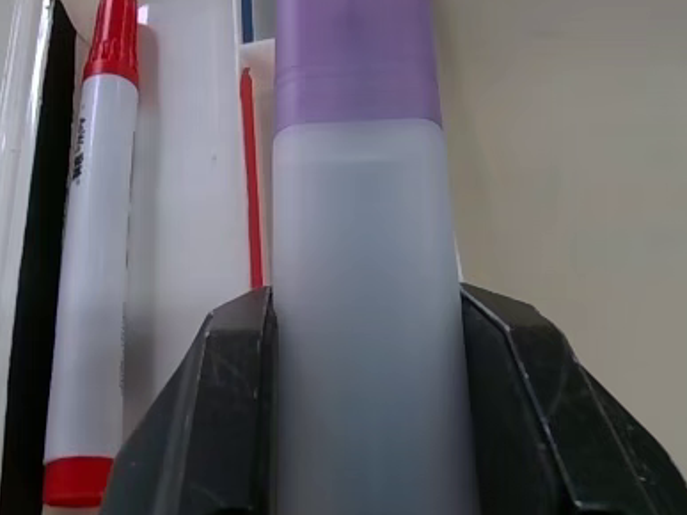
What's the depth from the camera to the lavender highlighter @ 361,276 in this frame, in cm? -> 9.1
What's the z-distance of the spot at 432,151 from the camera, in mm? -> 100
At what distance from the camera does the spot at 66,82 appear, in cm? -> 16.4
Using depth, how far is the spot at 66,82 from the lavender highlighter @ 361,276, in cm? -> 10.9
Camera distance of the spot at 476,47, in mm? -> 167
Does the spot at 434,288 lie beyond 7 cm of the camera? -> yes
